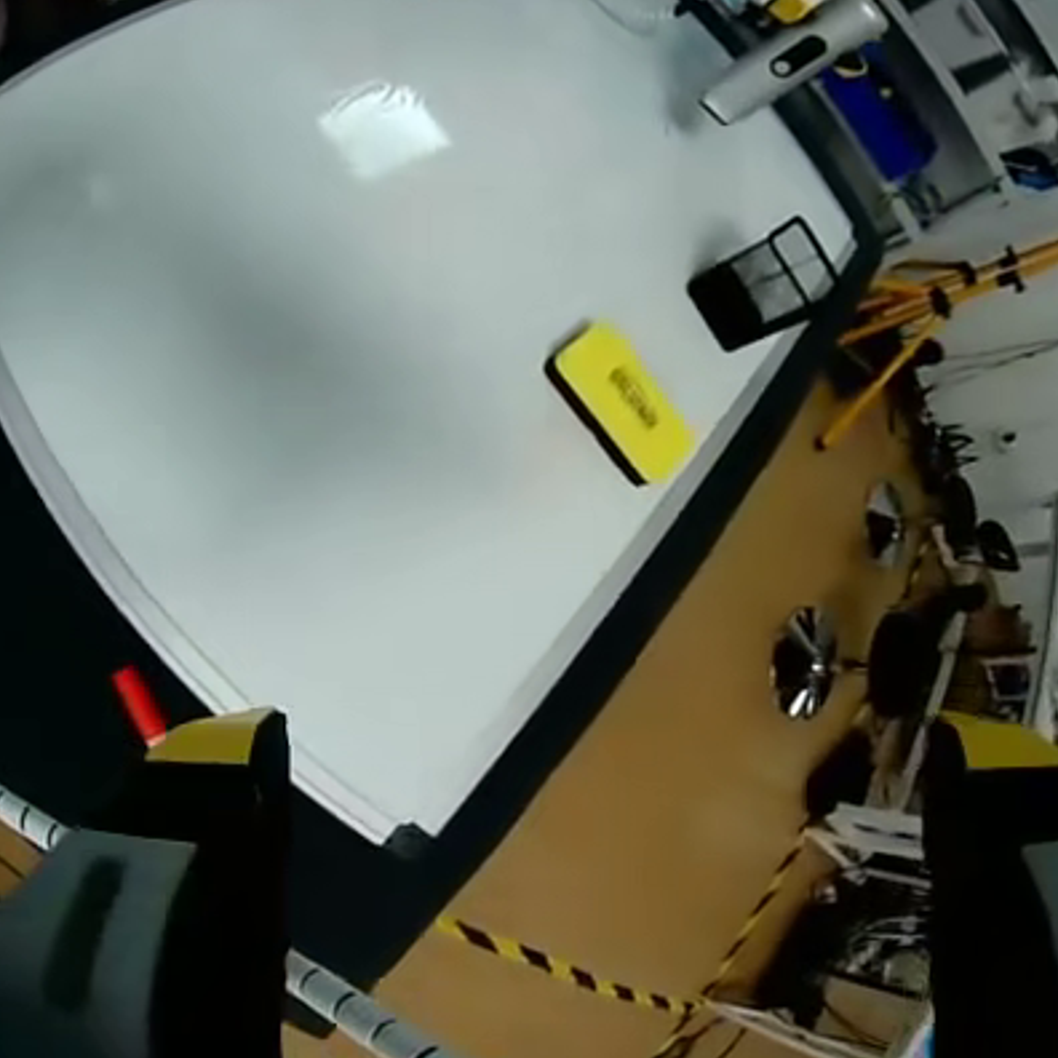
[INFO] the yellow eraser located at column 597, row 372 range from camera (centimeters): 36
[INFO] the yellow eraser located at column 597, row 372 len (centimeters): 11
